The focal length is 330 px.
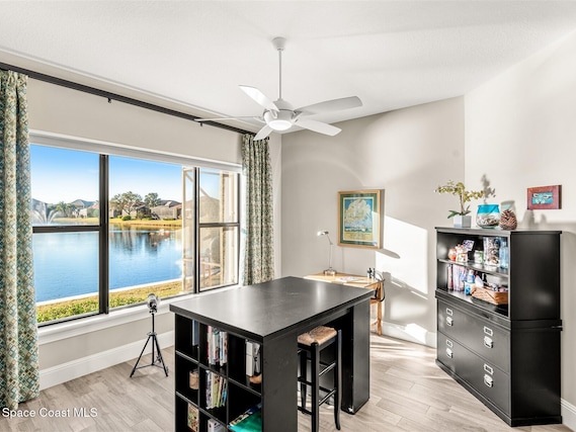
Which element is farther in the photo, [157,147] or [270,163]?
[270,163]

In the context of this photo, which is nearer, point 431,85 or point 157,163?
point 431,85

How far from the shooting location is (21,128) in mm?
2488

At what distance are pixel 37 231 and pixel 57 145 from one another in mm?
745

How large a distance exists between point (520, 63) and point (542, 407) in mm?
2578

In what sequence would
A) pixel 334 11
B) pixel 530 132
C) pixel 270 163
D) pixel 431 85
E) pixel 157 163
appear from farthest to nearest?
pixel 270 163 > pixel 157 163 > pixel 431 85 > pixel 530 132 > pixel 334 11

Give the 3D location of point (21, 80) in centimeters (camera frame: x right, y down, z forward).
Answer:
(-202, -103, 251)

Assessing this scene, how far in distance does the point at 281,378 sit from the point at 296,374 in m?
0.11

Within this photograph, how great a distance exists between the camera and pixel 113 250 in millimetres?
3383

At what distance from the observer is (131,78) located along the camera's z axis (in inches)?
116

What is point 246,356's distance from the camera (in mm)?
1827

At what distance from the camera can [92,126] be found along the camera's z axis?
2965 mm

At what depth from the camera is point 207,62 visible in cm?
265

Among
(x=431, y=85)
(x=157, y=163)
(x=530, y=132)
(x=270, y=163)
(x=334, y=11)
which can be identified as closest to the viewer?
(x=334, y=11)

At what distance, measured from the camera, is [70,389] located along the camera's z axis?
273 centimetres

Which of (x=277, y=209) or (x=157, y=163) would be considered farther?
(x=277, y=209)

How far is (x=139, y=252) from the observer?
3.76 metres

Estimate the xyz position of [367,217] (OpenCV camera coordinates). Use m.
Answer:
(0.98, 0.01, 4.07)

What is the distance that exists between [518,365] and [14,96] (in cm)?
408

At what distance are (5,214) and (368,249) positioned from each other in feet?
11.5

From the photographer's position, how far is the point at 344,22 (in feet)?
6.94

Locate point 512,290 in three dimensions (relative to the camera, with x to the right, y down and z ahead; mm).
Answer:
(1550, 517, 2309)

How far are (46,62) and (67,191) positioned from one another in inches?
42.7
